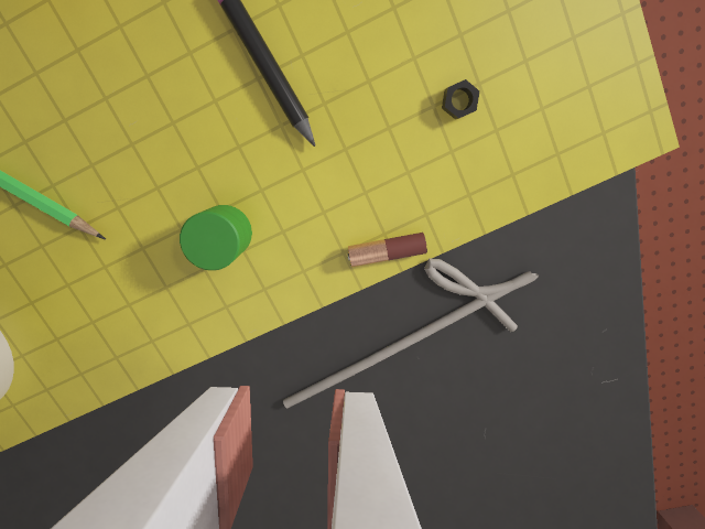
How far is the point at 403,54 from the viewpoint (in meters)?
0.264

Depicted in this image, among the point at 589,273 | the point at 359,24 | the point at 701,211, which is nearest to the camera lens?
the point at 359,24

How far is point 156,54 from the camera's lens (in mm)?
264

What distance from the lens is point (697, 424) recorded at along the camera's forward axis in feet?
4.527

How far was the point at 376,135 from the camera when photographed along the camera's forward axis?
276mm

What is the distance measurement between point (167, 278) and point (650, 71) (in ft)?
1.094

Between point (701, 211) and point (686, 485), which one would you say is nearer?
point (701, 211)

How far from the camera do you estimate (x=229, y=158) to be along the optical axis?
0.918ft

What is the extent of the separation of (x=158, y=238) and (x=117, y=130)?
0.071 m

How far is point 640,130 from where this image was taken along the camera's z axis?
0.275 meters

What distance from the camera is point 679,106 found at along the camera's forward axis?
1.139m

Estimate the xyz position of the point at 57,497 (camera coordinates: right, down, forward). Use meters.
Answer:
(-0.233, 0.184, 0.347)

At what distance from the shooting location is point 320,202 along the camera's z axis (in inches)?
11.30

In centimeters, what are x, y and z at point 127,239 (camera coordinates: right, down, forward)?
(-15.0, -1.7, 29.3)

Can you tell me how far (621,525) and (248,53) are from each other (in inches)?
17.57

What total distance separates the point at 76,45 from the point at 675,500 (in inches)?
76.46

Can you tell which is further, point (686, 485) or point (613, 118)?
point (686, 485)
